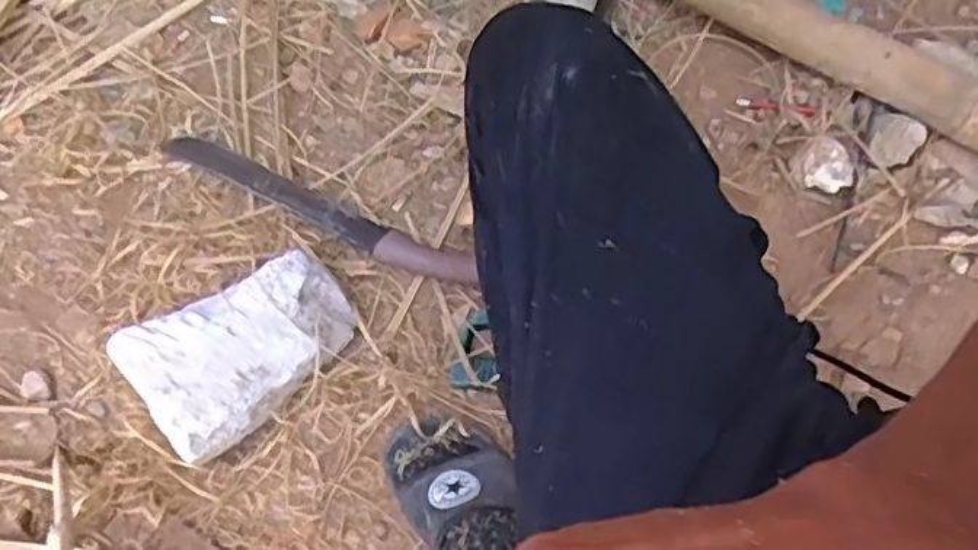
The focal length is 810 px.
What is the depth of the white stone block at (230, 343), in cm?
74.6
